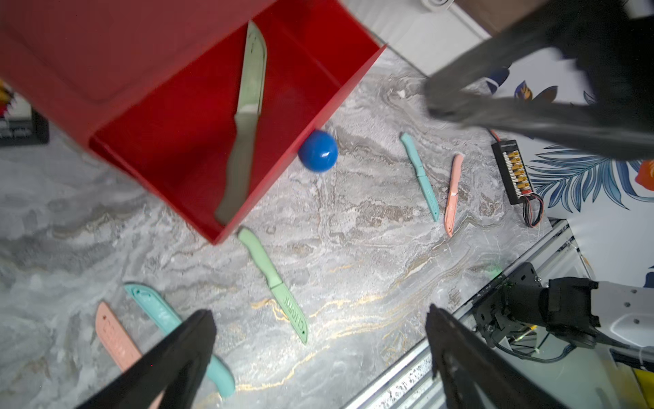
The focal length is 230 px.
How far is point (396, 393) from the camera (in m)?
0.35
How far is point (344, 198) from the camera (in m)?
0.38
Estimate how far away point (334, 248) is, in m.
0.36
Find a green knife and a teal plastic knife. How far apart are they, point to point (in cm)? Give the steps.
Green knife: pixel (289, 305), depth: about 31.6 cm
Teal plastic knife: pixel (405, 138), depth: about 44.1 cm
Offset in the image plane: about 32.0 cm
Depth offset = 44.1 - 31.6 = 12.5 cm
Straight-line distance = sqrt(offset in the image plane^2 + depth offset^2) = sqrt(32.0^2 + 12.5^2) = 34.4 cm
